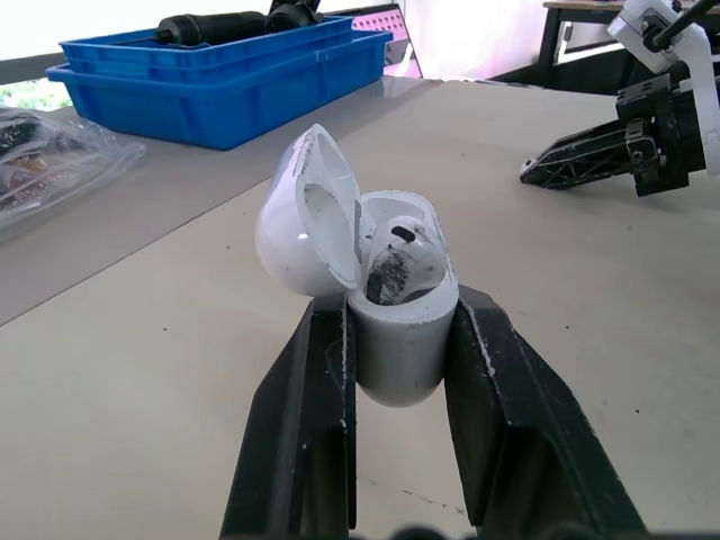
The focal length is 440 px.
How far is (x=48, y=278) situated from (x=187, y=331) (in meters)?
0.099

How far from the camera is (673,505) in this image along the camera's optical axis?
130 mm

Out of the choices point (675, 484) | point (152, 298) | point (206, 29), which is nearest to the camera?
point (675, 484)

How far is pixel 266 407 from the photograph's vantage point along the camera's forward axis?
63mm

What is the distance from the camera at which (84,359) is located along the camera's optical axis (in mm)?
182

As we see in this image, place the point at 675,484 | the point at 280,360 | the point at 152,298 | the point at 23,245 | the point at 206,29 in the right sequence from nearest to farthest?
the point at 280,360 < the point at 675,484 < the point at 152,298 < the point at 23,245 < the point at 206,29

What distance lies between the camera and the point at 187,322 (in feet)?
0.660

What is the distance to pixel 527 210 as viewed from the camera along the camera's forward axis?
11.12 inches

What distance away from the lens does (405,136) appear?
41.6 cm

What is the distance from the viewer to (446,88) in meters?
0.572

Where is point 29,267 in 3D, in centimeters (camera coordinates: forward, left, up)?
(24.2, 18.5, 0.2)

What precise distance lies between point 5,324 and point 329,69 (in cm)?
41.1

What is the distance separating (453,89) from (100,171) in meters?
0.429

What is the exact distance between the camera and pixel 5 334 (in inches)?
7.68

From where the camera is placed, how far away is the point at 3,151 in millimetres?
293

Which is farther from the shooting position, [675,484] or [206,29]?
[206,29]

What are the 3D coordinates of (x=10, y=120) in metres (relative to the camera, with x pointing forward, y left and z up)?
(0.305, 0.246, 0.104)

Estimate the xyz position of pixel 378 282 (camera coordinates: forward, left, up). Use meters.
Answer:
(0.075, -0.003, -0.002)

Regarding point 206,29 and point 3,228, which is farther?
point 206,29

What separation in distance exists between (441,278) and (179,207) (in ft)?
0.884

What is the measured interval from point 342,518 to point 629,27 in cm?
29.7

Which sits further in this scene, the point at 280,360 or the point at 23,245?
the point at 23,245

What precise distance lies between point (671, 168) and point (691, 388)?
146 mm
